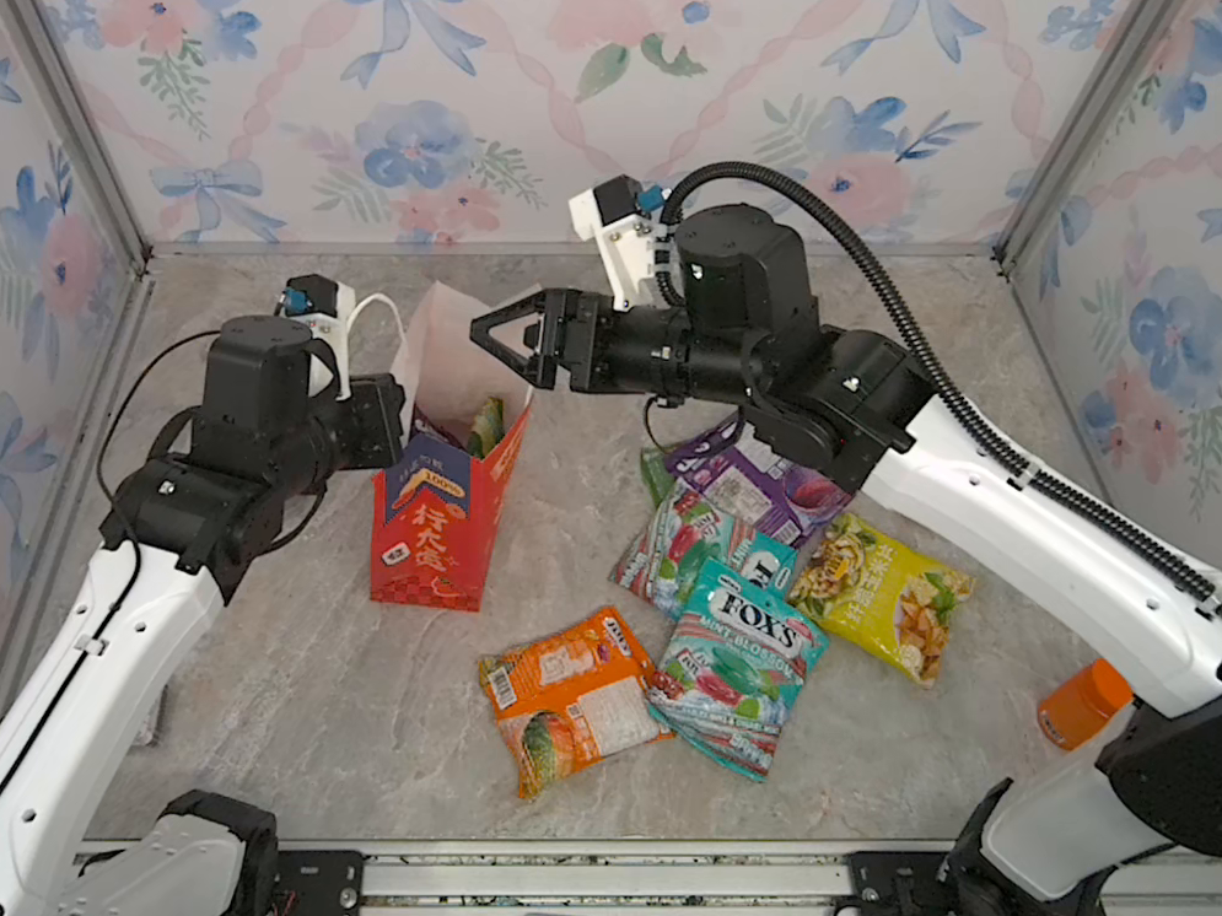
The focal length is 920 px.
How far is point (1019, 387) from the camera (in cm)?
109.5
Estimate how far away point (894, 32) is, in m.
1.03
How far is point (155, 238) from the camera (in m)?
1.26
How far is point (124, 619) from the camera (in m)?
0.47
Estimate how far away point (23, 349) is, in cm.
100.6
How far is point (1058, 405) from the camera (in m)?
1.12
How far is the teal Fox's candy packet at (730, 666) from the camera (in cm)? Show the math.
Edge pixels: (692, 751), (767, 580)
True span ≈ 17.8 cm
Span in pixels = √((767 - 692)² + (751 - 580)²) = 187 px
Depth = focal length × true span / span in pixels = 920 × 17.8 / 187 = 87.6 cm
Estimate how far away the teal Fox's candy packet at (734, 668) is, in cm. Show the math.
Edge pixels: (667, 639), (801, 697)
True span ≈ 13.2 cm
Span in pixels = √((801 - 667)² + (697 - 639)²) = 146 px
Depth = focal length × true span / span in pixels = 920 × 13.2 / 146 = 83.2 cm
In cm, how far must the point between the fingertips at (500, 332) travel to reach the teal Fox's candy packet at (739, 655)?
41.1
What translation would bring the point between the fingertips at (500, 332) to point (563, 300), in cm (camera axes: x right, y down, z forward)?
4.2, -1.9, -8.9
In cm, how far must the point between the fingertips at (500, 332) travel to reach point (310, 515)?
19.3
